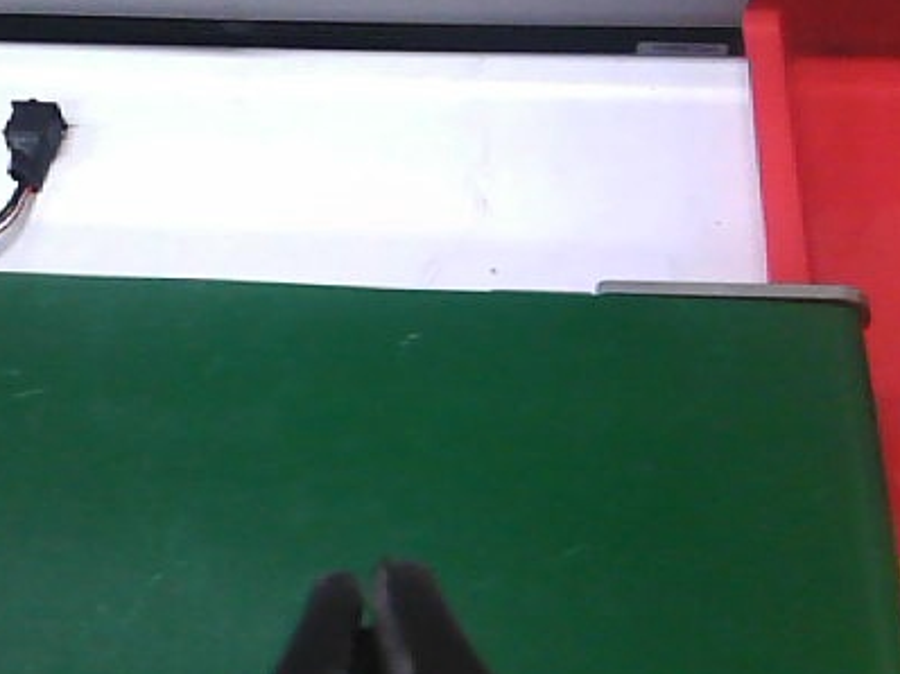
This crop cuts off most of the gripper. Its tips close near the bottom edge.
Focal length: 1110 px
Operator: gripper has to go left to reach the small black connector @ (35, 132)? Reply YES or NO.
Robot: YES.
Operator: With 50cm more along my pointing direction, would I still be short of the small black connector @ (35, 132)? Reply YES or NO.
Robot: NO.
